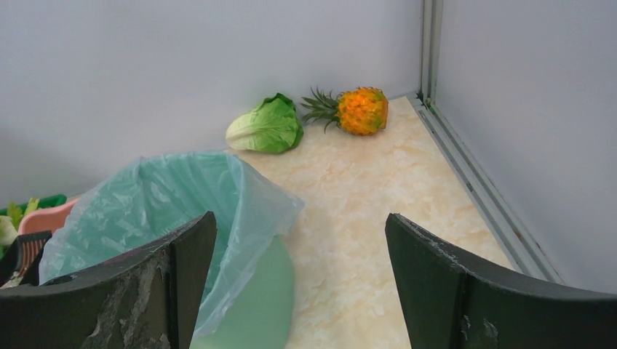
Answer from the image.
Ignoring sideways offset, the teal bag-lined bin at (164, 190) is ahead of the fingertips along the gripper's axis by 17.8cm.
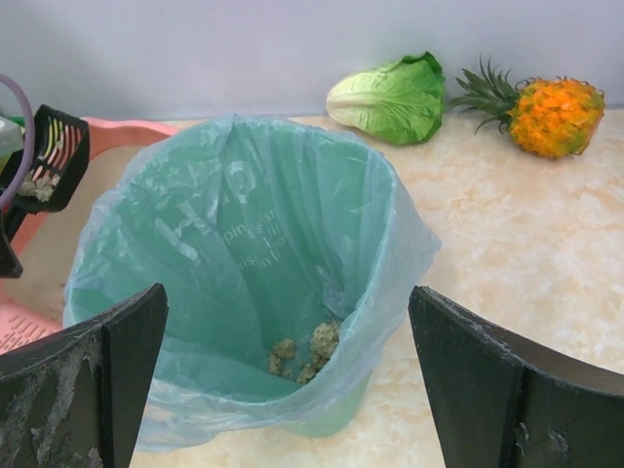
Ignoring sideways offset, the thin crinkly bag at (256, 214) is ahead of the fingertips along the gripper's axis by 19.7cm.
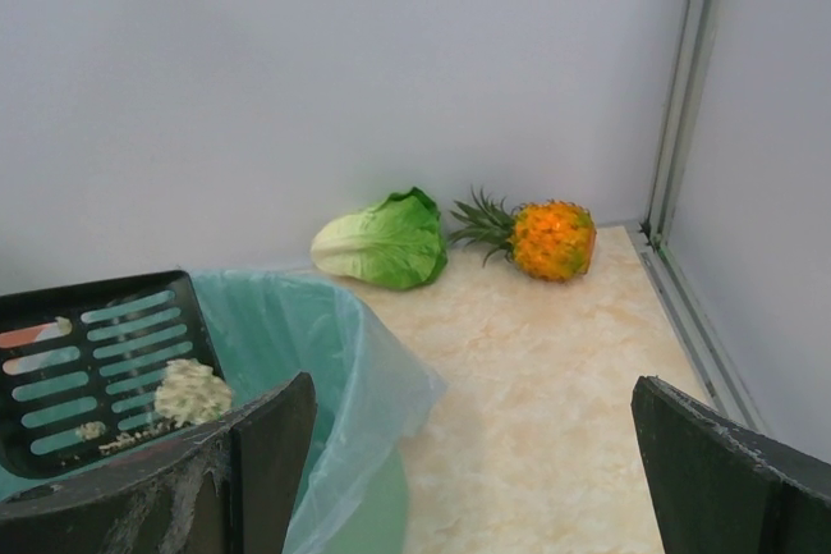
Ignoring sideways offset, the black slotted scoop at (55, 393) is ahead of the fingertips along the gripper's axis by 7.7cm.
